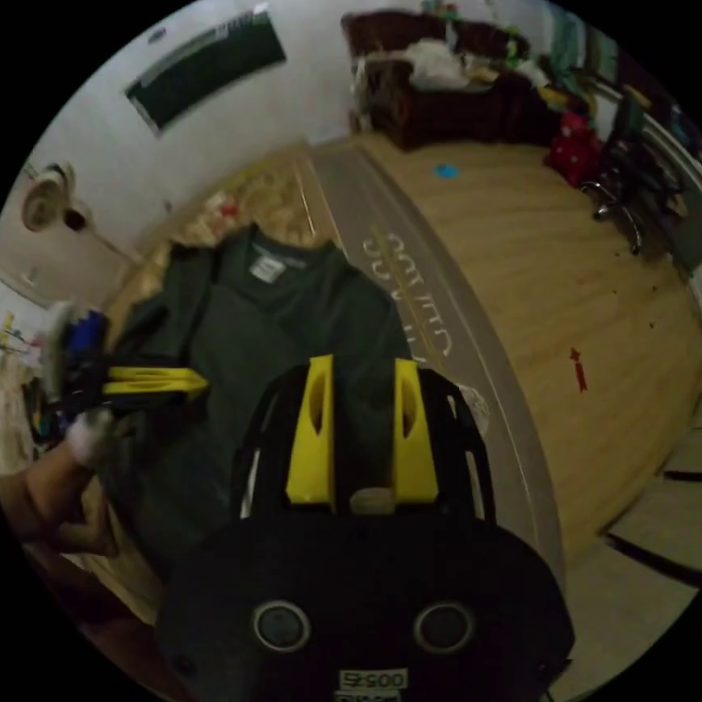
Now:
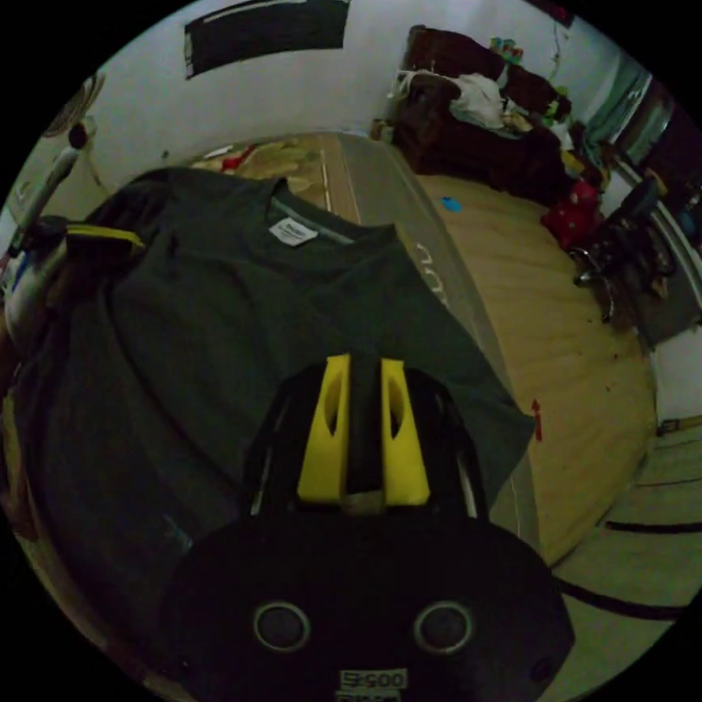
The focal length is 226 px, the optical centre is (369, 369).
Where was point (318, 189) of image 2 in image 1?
[301, 215]
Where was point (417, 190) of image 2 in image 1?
[387, 183]
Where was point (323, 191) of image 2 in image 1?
[305, 216]
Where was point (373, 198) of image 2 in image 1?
[347, 208]
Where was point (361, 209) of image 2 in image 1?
[337, 223]
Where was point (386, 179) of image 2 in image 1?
[357, 183]
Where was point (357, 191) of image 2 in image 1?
[333, 205]
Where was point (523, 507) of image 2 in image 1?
[527, 452]
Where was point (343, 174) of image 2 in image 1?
[318, 193]
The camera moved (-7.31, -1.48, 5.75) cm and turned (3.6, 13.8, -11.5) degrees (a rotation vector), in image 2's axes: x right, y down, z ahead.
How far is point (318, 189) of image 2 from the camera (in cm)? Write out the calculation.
In image 1: (301, 215)
Lens distortion: too large to triangulate
Depth by eye ≈ 27.5 cm
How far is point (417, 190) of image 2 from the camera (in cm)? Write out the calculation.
In image 1: (387, 183)
Lens distortion: too large to triangulate
Depth by eye ≈ 33.4 cm
